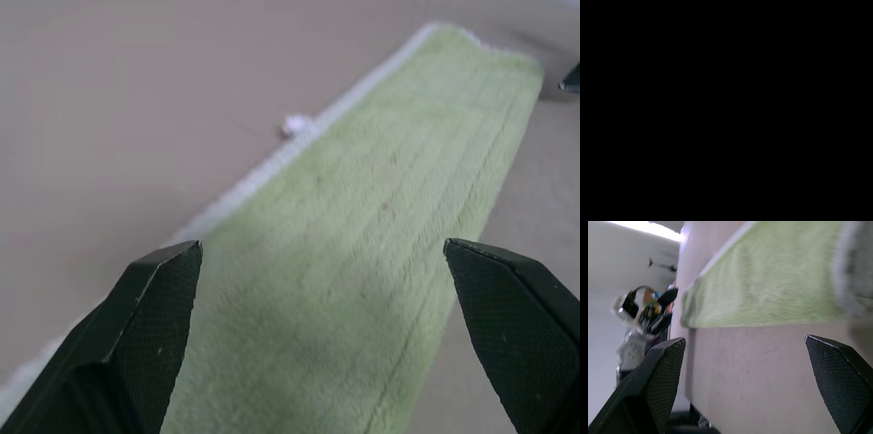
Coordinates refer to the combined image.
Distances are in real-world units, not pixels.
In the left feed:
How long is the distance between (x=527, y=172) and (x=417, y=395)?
16.1cm

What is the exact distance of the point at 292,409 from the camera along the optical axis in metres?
0.113

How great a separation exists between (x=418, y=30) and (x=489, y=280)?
31.9cm

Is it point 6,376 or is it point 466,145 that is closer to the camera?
point 6,376

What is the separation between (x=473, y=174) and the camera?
19.6 centimetres

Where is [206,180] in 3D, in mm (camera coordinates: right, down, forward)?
(-42, -19, 180)

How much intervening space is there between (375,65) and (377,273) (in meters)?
0.195

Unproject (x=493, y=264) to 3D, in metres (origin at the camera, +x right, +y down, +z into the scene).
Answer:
(0.046, 0.010, 0.080)

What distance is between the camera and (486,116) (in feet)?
0.785

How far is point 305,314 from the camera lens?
134 mm

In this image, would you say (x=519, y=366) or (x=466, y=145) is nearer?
(x=519, y=366)

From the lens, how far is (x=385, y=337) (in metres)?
0.129

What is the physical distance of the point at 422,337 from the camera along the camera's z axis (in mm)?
132

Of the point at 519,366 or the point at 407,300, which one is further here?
the point at 407,300

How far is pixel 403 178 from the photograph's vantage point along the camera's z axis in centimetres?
18.8

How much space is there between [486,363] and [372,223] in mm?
89

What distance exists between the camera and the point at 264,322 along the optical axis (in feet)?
0.430

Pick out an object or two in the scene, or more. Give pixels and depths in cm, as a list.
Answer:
- small white tag (293, 126): 21.3 cm
